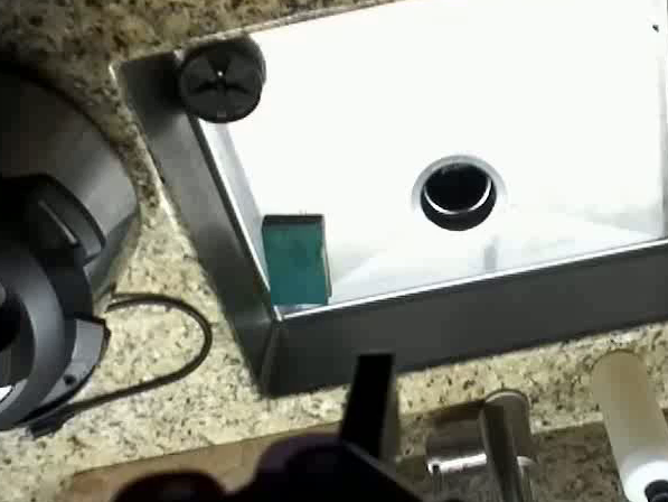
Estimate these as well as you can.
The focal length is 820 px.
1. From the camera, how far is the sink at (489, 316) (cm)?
98.3 centimetres
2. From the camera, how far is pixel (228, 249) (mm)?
968 millimetres
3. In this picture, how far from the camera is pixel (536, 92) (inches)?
36.5 inches
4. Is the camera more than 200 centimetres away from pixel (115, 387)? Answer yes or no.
no
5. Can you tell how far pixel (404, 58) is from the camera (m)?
0.922 metres
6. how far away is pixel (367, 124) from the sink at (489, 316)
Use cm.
26.9 centimetres
